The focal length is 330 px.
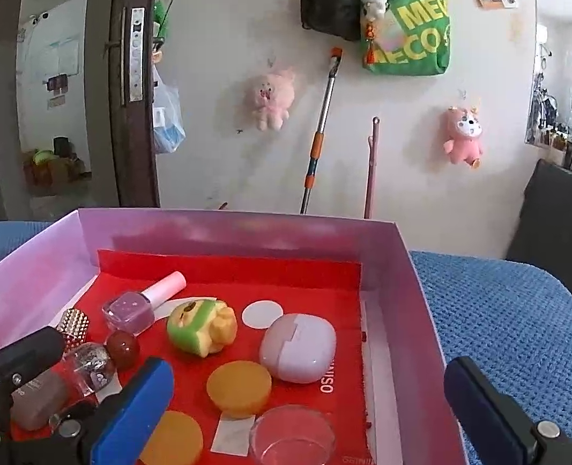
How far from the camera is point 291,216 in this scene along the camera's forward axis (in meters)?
0.265

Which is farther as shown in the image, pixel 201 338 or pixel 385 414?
pixel 201 338

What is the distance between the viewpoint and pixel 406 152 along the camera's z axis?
1220mm

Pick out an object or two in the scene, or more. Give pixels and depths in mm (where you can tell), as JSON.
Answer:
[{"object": "pink egg-shaped case", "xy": [299, 346], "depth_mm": 187}, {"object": "clear glass cup", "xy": [294, 451]}]

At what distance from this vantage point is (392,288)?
219mm

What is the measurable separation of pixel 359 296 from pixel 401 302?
69mm

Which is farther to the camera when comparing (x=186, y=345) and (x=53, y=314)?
(x=53, y=314)

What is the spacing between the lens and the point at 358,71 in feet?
3.703

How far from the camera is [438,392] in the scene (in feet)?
0.373

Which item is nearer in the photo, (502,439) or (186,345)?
(502,439)

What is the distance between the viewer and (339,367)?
0.652 ft

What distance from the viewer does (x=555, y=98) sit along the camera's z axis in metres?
1.005

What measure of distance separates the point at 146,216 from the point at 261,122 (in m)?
0.988

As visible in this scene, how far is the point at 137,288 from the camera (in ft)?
0.920

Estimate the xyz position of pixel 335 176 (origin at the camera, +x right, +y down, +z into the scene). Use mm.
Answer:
(198, -229, 1306)

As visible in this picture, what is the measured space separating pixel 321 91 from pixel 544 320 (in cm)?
114.2

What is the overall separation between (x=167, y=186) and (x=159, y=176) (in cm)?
6.5

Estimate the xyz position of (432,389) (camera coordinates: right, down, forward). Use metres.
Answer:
(0.063, 0.067, 0.120)
